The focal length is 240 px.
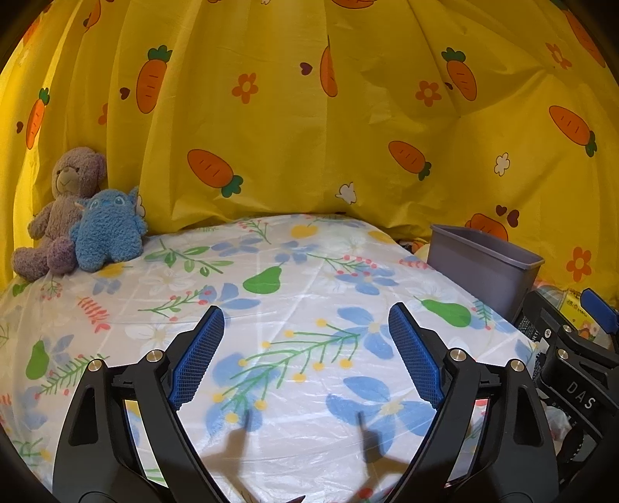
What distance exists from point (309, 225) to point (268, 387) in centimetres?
41.7

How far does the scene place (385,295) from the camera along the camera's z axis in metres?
0.342

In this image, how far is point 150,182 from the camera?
0.423 metres

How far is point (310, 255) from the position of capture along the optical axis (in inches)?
17.90

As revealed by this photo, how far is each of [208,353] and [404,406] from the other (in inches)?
7.36

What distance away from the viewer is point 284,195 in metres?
0.582

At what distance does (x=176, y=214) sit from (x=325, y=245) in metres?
0.345

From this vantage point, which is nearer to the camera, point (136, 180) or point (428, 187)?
point (136, 180)

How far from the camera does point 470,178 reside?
1.893ft

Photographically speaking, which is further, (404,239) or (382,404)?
(404,239)

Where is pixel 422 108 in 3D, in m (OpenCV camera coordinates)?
(0.344, -0.411, 0.549)

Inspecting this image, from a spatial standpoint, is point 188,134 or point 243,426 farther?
point 188,134

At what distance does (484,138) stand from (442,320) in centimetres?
58.7

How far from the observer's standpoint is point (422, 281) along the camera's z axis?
1.224 ft

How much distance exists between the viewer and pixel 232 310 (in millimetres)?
299

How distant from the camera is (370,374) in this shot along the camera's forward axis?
20.9 cm

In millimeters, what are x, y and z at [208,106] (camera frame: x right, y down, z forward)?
(-241, -345, 472)

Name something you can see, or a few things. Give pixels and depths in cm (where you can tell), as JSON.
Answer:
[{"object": "purple teddy bear", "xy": [65, 209]}, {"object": "yellow carrot-print curtain", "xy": [309, 115], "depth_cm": 46.1}, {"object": "flowered bed cover", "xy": [293, 271], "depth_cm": 40.4}, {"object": "blue plush toy", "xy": [108, 228], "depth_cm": 36.2}]
